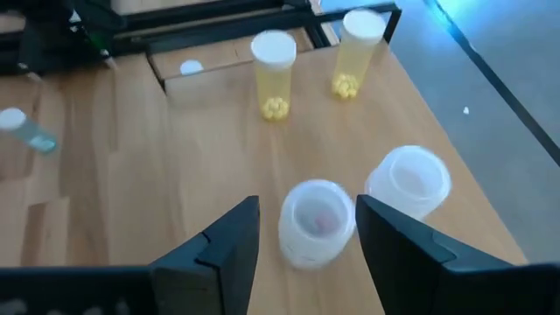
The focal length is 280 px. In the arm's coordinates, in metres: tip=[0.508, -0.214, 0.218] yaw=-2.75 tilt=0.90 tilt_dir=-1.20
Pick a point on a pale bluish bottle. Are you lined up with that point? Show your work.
Pale bluish bottle: at (16, 123)
Where the gripper would land, going straight down: (311, 214)
Gap right in the image ≈ -0.301 m
Gap up in the image ≈ 0.148 m
Image right, in the arm's axes = (cos(yaw), sin(yaw)) = (cos(-2.75), sin(-2.75)) = (-0.924, -0.382)
Image up, in the arm's axes = (-sin(yaw), cos(yaw)) = (0.382, -0.924)
Move = gap right × image right + gap up × image up = -0.301 × (-0.924, -0.382) + 0.148 × (0.382, -0.924) = (0.335, -0.022) m
Target = tip + move = (0.508, -0.214) + (0.335, -0.022) = (0.843, -0.236) m
Length of the move = √(0.335² + (-0.022)²) = 0.336 m
Lined up (within 0.02 m)? 0.336 ≥ 0.02, so no
